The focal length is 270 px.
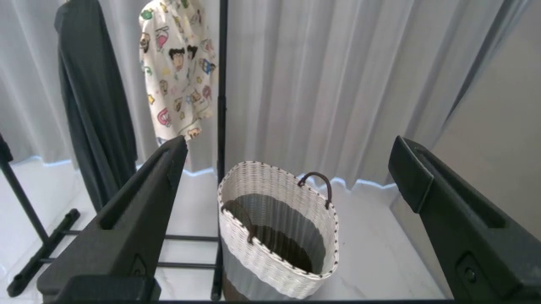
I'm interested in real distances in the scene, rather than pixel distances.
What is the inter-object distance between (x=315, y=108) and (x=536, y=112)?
850mm

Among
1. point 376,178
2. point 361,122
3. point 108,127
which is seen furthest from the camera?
point 376,178

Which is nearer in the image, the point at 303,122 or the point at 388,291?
the point at 388,291

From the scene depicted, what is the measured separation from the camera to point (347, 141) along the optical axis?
5.027 ft

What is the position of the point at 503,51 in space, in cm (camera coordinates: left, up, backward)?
(-92.8, 40.6, -105.7)

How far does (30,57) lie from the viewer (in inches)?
50.90

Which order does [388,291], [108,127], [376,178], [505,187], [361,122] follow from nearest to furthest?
[108,127] < [505,187] < [388,291] < [361,122] < [376,178]

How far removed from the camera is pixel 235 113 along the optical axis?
1442 mm

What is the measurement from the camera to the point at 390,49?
4.130 ft

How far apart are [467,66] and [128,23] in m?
1.644

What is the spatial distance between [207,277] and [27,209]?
72.5cm

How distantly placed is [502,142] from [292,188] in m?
0.813

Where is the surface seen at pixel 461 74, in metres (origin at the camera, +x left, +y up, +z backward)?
(-0.990, 0.406, -1.379)

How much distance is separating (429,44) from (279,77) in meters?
0.731

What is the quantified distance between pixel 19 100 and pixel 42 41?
371 millimetres

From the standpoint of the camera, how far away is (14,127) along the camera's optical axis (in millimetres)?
1472

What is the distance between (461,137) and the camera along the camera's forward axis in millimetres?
1204

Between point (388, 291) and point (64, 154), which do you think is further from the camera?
point (64, 154)

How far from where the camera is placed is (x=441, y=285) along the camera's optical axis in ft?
3.907

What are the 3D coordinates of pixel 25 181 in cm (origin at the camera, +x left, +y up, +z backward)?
(127.5, -14.9, -141.8)

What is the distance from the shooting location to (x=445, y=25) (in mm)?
1241

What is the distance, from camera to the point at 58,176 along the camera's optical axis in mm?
1482

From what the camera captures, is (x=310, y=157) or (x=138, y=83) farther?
(x=310, y=157)
